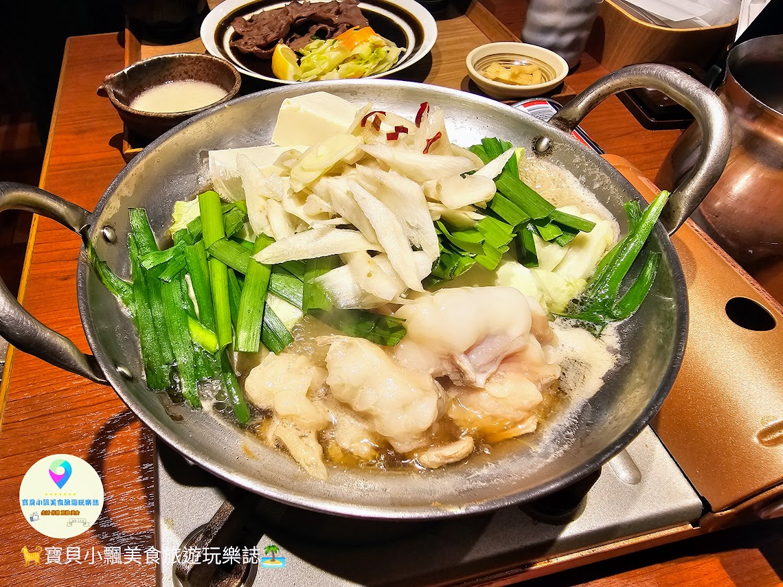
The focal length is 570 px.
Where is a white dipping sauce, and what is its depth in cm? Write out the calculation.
Location: (178, 96)
Endpoints: (130, 104), (228, 93)
Span in the image = sqrt((228 - 130)^2 + (104 - 93)^2) = 99 px
Real span: about 8.0 cm
Depth = focal length * real span / span in the image = 570 * 8.0 / 99 = 46.1 cm
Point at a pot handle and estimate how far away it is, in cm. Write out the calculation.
Location: (684, 98)
Endpoints: (598, 80), (722, 169)
Span in the image = sqrt((722 - 598)^2 + (169 - 80)^2) = 153 px
Real span: about 8.0 cm
Depth = focal length * real span / span in the image = 570 * 8.0 / 153 = 29.8 cm
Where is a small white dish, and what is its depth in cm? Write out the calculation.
Location: (515, 58)
Endpoints: (468, 66), (568, 71)
Span in the image = sqrt((568 - 468)^2 + (71 - 66)^2) = 100 px
Real span: about 9.4 cm
Depth = focal length * real span / span in the image = 570 * 9.4 / 100 = 53.6 cm
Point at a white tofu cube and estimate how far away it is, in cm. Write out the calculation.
Location: (312, 119)
Endpoints: (273, 133), (356, 106)
Span in the image = sqrt((356 - 273)^2 + (133 - 106)^2) = 87 px
Real span: about 4.9 cm
Depth = focal length * real span / span in the image = 570 * 4.9 / 87 = 32.1 cm
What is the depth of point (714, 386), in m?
0.315
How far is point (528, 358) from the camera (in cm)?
27.7
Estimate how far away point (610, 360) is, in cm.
29.2
